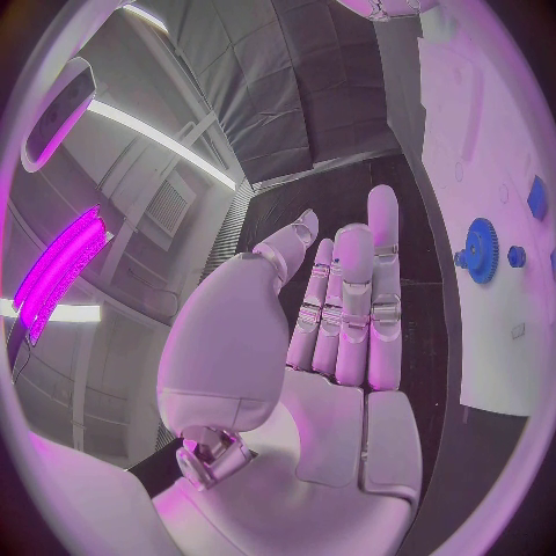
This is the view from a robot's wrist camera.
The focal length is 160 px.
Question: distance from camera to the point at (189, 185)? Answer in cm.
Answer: 146.1

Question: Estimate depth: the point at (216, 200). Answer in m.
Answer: 1.673

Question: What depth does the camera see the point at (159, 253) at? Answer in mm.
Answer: 1249

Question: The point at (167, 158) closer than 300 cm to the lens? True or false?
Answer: true

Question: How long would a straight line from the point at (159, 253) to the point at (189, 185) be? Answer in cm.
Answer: 68.3

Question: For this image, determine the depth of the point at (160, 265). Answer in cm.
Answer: 125.7

